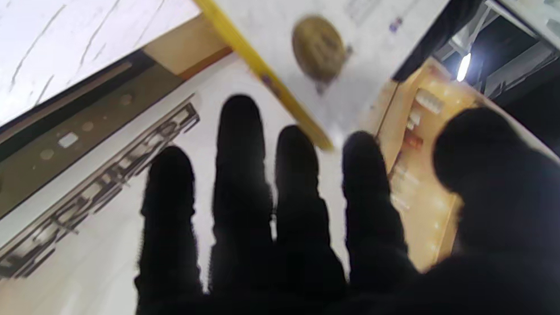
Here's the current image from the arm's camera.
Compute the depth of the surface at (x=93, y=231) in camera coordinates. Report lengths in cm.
45.6 cm

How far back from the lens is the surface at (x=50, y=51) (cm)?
34.0 cm

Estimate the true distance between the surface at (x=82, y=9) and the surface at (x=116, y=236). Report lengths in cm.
32.5 cm

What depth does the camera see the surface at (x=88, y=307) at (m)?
0.409 m

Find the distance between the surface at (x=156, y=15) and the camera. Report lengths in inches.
18.2 in

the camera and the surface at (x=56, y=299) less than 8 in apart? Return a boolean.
false

